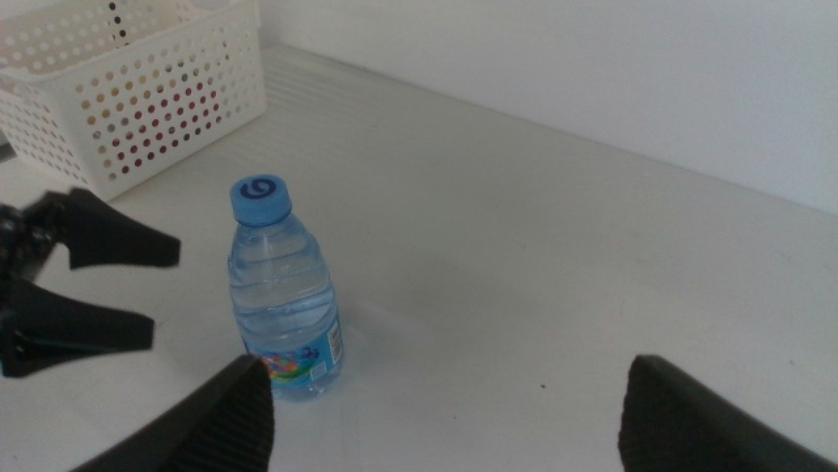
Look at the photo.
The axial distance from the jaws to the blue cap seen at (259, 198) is 19.9 centimetres.
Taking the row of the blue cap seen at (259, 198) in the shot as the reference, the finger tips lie below it.
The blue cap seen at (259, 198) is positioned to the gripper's left.
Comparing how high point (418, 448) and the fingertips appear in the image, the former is lower.
